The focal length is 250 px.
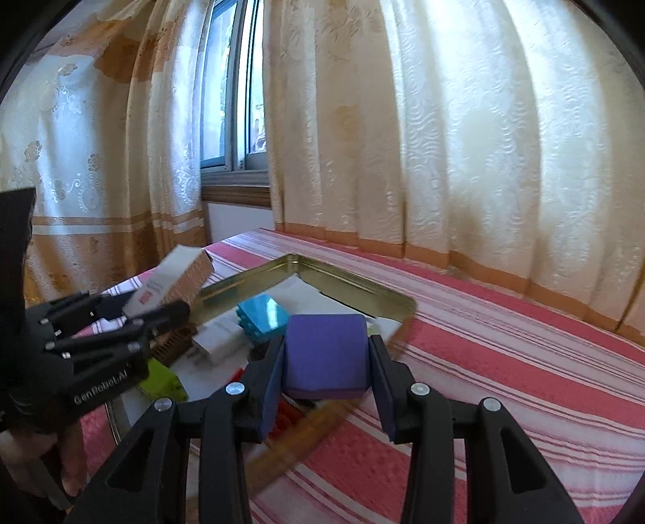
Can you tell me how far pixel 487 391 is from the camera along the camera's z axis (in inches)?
7.47

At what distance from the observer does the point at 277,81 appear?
0.42m

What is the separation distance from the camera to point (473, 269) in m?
0.39

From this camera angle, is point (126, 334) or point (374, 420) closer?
point (126, 334)

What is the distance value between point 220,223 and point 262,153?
0.992 ft

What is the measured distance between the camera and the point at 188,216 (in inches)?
31.59

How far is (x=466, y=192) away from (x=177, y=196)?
863mm

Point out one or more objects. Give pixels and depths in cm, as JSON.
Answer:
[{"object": "turquoise block", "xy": [264, 317], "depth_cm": 24.3}, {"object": "purple block", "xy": [327, 351], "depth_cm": 11.0}]

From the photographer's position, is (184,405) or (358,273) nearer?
(184,405)

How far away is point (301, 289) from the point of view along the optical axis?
0.34 meters

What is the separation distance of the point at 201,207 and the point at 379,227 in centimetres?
72.0

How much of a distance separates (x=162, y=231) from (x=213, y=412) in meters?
1.07

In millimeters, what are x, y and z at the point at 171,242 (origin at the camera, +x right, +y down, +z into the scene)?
(-597, -141, 824)

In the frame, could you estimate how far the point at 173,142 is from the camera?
63.7 centimetres

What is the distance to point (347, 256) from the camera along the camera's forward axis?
481 mm

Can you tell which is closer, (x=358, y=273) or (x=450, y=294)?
(x=450, y=294)

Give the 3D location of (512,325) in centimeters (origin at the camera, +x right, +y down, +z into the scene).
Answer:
(26.9, 6.8, 27.9)

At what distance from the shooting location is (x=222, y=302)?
0.28m
